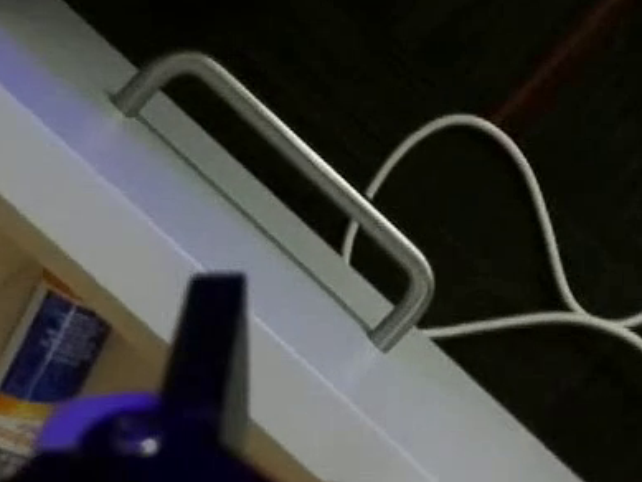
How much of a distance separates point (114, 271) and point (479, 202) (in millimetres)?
838

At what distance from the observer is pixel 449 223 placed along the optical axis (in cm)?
109.6

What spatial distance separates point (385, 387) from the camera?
1.084 feet

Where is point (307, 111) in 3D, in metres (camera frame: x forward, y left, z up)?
(1.062, 0.011, 0.115)

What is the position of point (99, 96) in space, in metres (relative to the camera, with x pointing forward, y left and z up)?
(0.346, 0.063, 0.041)

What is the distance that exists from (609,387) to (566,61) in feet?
1.008

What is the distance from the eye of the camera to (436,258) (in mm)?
1105

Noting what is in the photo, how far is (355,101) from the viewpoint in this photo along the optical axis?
1.062 m

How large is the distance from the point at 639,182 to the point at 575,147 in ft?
0.224

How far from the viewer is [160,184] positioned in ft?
1.032

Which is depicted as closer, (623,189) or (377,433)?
(377,433)

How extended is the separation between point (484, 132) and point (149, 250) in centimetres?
82.3

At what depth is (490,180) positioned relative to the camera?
3.566 ft

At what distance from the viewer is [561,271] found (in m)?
1.104

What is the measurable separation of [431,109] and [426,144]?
0.104 ft

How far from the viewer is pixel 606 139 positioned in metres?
1.078

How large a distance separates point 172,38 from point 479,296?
1.189 feet

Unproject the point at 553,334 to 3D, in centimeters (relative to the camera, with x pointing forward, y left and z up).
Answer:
(111.8, -21.5, -8.5)

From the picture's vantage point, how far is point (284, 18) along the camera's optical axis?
1.043 metres
